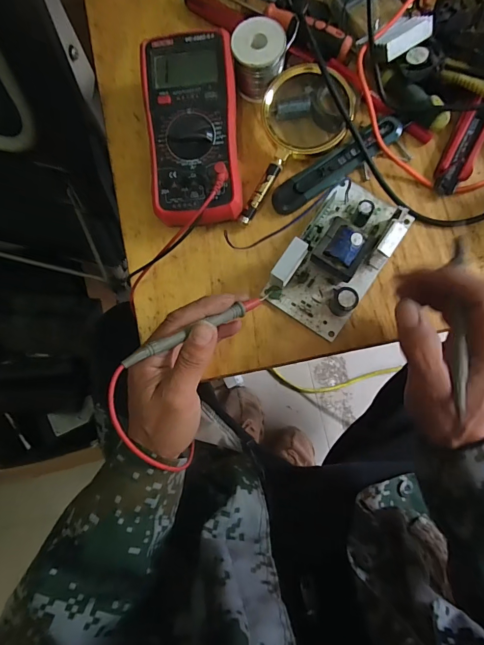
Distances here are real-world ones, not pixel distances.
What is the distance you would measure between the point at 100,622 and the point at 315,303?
309 millimetres

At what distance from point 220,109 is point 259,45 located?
0.074m

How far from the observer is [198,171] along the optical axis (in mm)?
353

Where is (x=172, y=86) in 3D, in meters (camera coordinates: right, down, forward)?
(-0.068, -0.230, 0.362)

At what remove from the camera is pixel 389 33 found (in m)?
0.353

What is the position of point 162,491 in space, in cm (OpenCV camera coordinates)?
(-6.5, 13.7, 30.2)

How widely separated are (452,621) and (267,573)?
133mm

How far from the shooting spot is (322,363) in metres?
0.895

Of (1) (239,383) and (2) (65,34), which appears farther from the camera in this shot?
(1) (239,383)

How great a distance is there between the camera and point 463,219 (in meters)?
0.365

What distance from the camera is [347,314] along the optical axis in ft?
1.185

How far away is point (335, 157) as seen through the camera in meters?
0.374

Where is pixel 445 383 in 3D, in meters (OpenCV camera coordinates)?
(0.137, 0.041, 0.250)

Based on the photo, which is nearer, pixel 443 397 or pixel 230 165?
pixel 443 397

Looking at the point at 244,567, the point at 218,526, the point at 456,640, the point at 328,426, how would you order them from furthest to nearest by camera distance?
the point at 328,426, the point at 218,526, the point at 244,567, the point at 456,640

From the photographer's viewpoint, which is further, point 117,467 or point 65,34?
point 65,34

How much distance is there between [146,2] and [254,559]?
59.7 centimetres

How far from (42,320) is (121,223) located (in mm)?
369

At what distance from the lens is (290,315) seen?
36.6 cm

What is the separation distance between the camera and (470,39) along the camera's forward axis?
35.4 centimetres

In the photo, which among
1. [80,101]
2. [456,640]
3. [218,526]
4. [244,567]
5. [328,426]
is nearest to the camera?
[456,640]

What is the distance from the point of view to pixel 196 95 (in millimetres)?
359

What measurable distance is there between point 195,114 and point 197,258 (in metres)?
0.137
